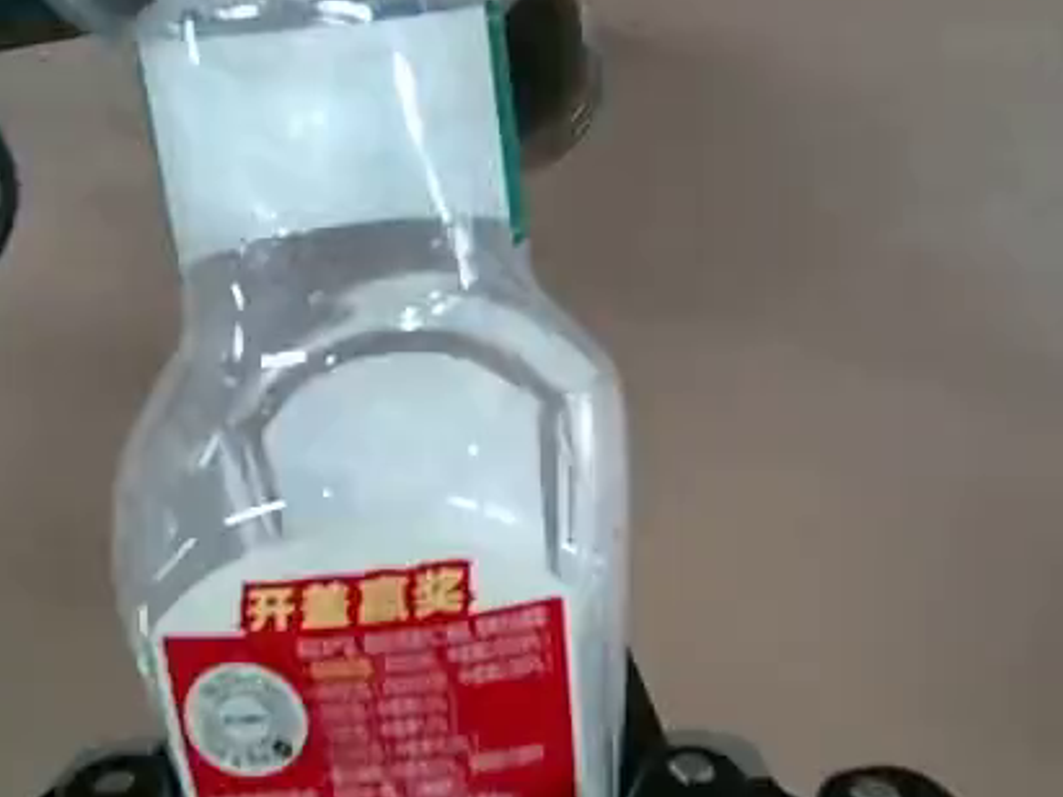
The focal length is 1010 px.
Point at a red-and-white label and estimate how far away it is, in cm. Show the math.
Position in the image: (376, 723)
Edges: (183, 733), (570, 701)
Size in the image = sqrt((570 - 183)**2 + (733 - 701)**2) = 388 px
Physical size ~ 3.9 cm
Depth = focal length * physical size / size in the image = 1010 * 3.9 / 388 = 10.2 cm
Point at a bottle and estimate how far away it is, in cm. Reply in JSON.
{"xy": [371, 492], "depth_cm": 9.8}
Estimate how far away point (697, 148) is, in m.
0.51
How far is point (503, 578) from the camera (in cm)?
9.9
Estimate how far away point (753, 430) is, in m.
0.52
